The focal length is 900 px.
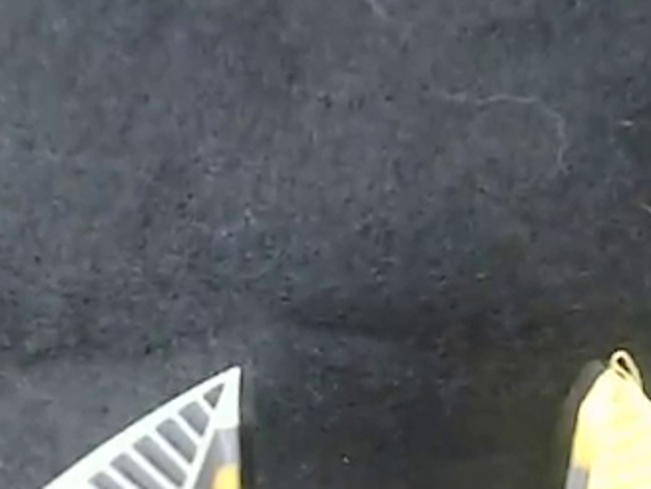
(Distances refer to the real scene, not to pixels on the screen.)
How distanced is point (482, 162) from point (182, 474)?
0.181 ft

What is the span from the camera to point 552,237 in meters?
0.123

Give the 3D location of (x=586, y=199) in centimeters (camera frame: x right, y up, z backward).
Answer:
(3.4, 0.6, -12.1)

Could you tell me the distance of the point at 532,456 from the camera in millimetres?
133

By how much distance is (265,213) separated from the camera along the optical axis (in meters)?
0.124

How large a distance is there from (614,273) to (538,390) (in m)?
0.020

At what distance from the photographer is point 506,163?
0.120 metres

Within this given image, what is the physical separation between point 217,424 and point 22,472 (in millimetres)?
44

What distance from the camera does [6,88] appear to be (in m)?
0.120

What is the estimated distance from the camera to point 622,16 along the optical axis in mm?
114

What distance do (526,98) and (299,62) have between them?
0.029m

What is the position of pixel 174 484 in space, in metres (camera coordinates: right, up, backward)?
(-0.017, -0.027, -0.101)

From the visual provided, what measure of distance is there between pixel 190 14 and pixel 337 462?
0.067 meters

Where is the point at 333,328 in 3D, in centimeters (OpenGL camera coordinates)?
(0.1, -1.2, -12.9)

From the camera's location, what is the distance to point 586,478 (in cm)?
11.1

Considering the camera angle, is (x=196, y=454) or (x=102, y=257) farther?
(x=102, y=257)

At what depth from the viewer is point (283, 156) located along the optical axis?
0.121m

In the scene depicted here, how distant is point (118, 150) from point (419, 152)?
4.0cm

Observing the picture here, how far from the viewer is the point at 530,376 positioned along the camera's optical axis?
0.129 m
